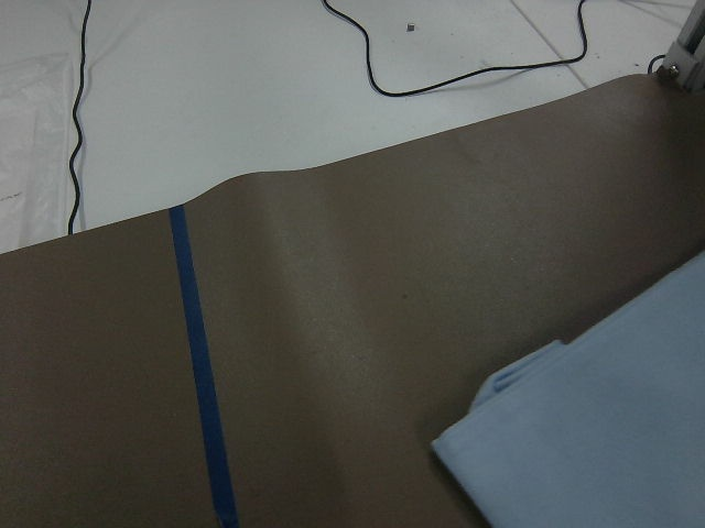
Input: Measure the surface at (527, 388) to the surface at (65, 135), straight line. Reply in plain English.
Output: Going straight from the surface at (527, 388) to the surface at (65, 135) covers 0.524m.
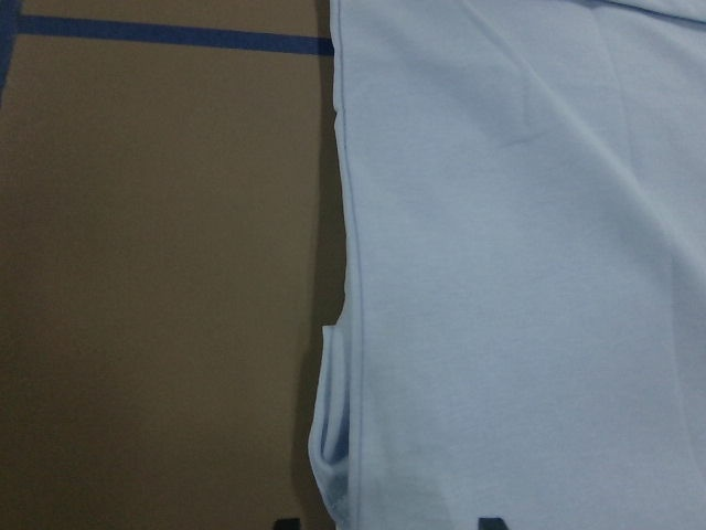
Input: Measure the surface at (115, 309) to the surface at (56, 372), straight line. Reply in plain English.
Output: Going straight from the surface at (115, 309) to the surface at (56, 372) covers 0.028m.
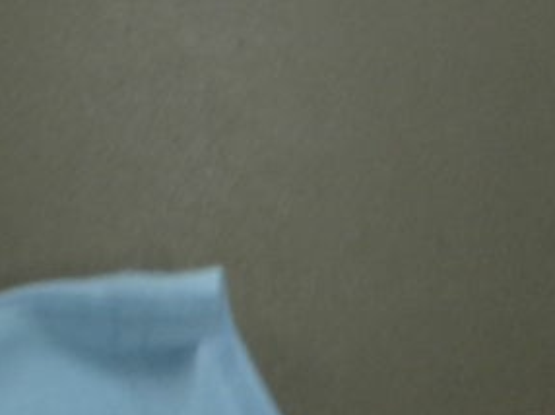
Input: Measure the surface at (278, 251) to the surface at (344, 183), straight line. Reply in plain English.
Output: Going straight from the surface at (278, 251) to the surface at (344, 183) covers 0.027m.
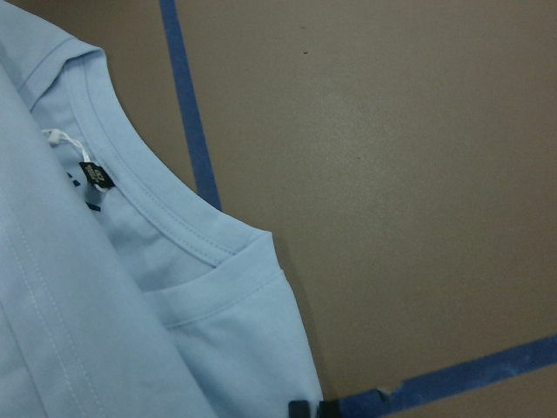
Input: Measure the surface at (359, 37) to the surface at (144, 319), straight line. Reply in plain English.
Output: Going straight from the surface at (359, 37) to the surface at (144, 319) covers 0.198m.
